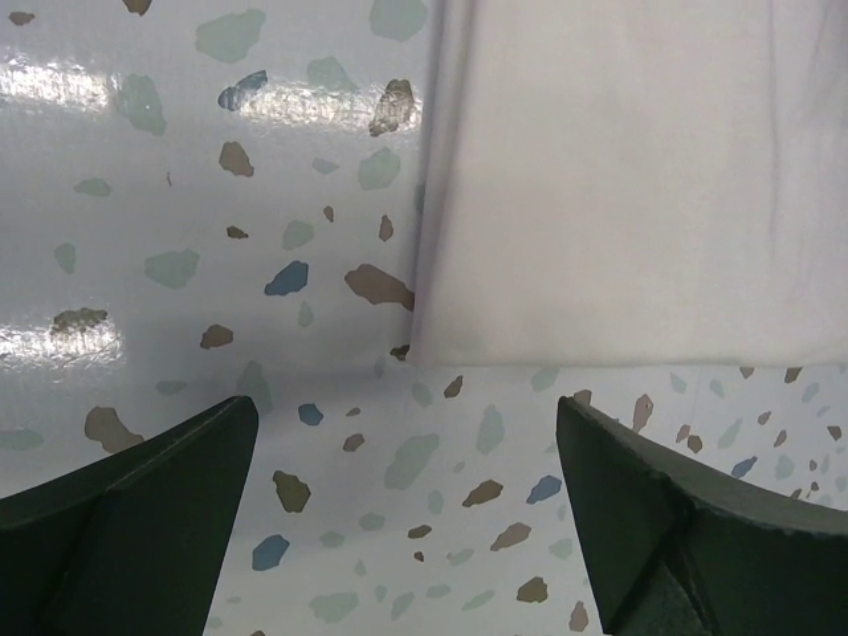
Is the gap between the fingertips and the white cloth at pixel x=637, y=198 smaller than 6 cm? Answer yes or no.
No
